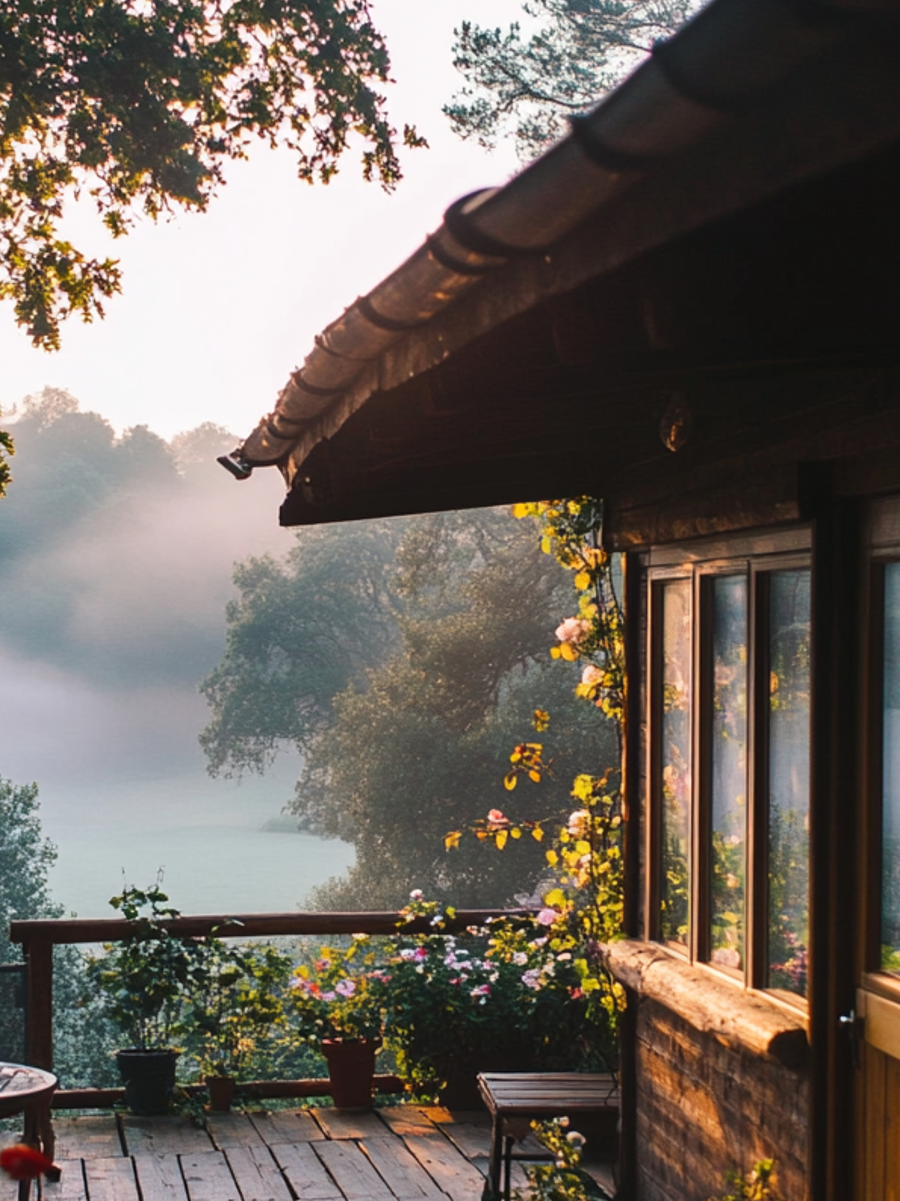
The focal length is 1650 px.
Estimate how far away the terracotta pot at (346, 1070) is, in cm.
686.3
